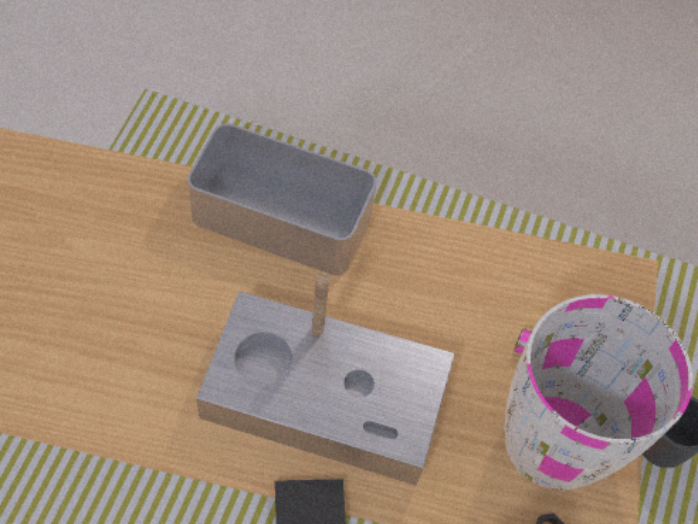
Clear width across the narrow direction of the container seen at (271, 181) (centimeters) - 6.1 cm
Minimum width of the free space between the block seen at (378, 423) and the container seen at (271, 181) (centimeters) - 5.3 cm
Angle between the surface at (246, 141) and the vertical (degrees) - 0 deg
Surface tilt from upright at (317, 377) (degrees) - 90 deg
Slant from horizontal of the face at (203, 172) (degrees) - 90 deg
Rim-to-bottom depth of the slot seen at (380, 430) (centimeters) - 0.9 cm
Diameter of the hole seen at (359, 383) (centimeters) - 2.0 cm
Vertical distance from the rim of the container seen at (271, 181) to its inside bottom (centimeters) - 4.6 cm
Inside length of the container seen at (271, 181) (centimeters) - 12.5 cm
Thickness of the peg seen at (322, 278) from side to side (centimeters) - 0.9 cm
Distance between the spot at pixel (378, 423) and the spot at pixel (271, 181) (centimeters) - 23.0 cm
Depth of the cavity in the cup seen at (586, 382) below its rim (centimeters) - 11.7 cm
